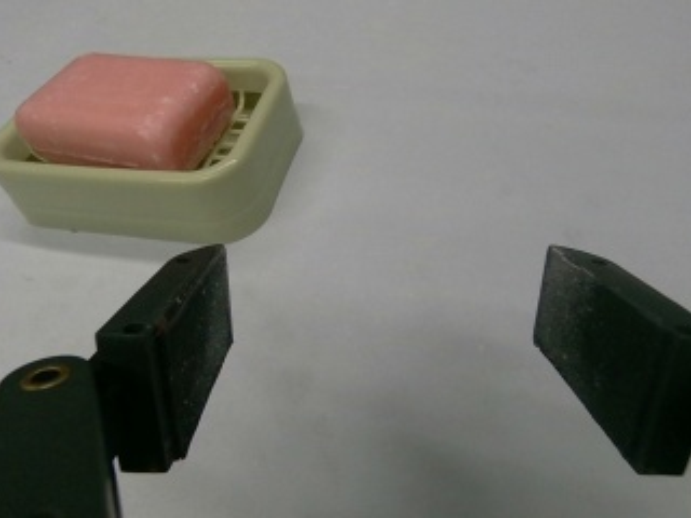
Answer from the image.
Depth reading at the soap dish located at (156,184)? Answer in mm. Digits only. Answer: 172
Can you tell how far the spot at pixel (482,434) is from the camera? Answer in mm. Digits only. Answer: 135
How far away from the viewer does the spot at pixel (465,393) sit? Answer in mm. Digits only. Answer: 143
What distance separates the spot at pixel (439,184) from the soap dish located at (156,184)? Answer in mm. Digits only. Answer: 112
